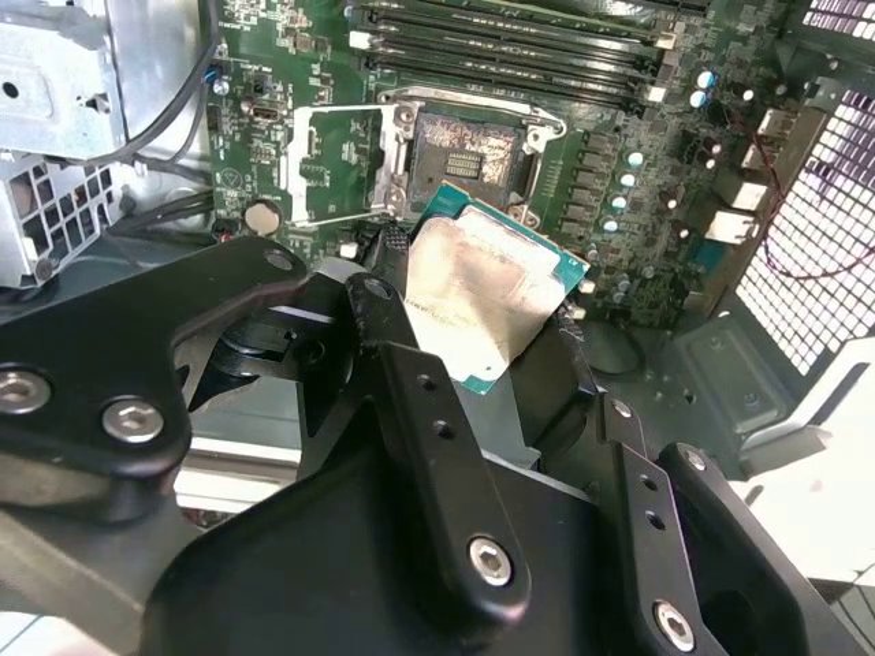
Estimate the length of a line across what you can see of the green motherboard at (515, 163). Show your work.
True span ≈ 28.8 cm
Endpoints: (212, 163), (725, 163)
Span in pixels = 725 - 212 = 513 px
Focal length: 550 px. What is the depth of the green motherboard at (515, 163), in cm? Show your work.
Depth = focal length · true span / span in pixels = 550 · 28.8 / 513 = 30.9 cm
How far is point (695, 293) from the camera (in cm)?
32.4
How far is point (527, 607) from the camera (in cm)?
6.5
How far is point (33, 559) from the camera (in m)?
0.056
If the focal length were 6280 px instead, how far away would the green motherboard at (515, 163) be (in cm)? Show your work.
Depth = focal length · true span / span in pixels = 6280 · 28.8 / 513 = 352.6 cm
